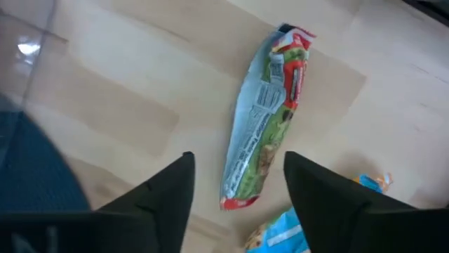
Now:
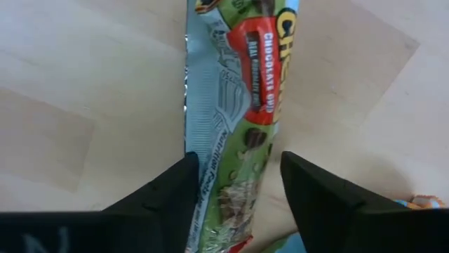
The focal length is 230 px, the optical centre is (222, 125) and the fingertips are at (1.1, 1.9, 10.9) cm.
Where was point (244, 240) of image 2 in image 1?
[256, 196]
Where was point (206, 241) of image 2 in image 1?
[245, 183]
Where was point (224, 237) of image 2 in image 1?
[254, 183]
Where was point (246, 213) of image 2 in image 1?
[270, 167]
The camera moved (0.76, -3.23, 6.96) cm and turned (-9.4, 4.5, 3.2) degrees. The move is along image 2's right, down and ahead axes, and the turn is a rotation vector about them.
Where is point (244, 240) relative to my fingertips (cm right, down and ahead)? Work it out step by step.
In image 1: (256, 196)
Lens distortion: small
With the camera's turn undone = (256, 196) rotated by (9.4, -4.5, -3.2) degrees = (240, 154)
Shift in y = 154 − 240 = -86 px
Pixels from centre = 154 − 125 = 29 px
Depth = (focal length × move down − pixels from centre × move ahead) ÷ shift = (230 × (-3.23) − 29 × 6.96) ÷ (-86) = (-742.9 − 201.84) ÷ (-86) = -944.74 ÷ (-86) = 11.0 cm
Right of the camera = (x − centre x) × depth ÷ focal length = (244 − 222) × 11.0 ÷ 230 = 1.1 cm
Down from the camera = (y − centre y) × depth ÷ focal length = (240 − 125) × 11.0 ÷ 230 = 5.5 cm
From the fingertips = (right, down, depth) − fingertips = (1.1, 5.5, 11.0) − (1.1, 1.9, 10.9) = (0.0, 3.6, 0.1) cm
Would closing now pinch that exact spot? no
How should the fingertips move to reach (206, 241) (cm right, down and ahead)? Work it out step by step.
In image 1: (245, 183)
Lens distortion: small
With the camera's turn undone = (245, 183) rotated by (9.4, -4.5, -3.2) degrees = (229, 143)
Shift in y = 143 − 241 = -98 px
Pixels from centre = 143 − 125 = 18 px
Depth = (focal length × move down − pixels from centre × move ahead) ÷ shift = (230 × (-3.23) − 18 × 6.96) ÷ (-98) = (-742.9 − 125.28) ÷ (-98) = -868.18 ÷ (-98) = 8.9 cm
Right of the camera = (x − centre x) × depth ÷ focal length = (206 − 222) × 8.9 ÷ 230 = -0.6 cm
Down from the camera = (y − centre y) × depth ÷ focal length = (241 − 125) × 8.9 ÷ 230 = 4.5 cm
From the fingertips = (right, down, depth) − fingertips = (-0.6, 4.5, 8.9) − (1.1, 1.9, 10.9) = (-1.7, 2.6, -2.0) cm
Would closing now pinch that exact spot? maybe
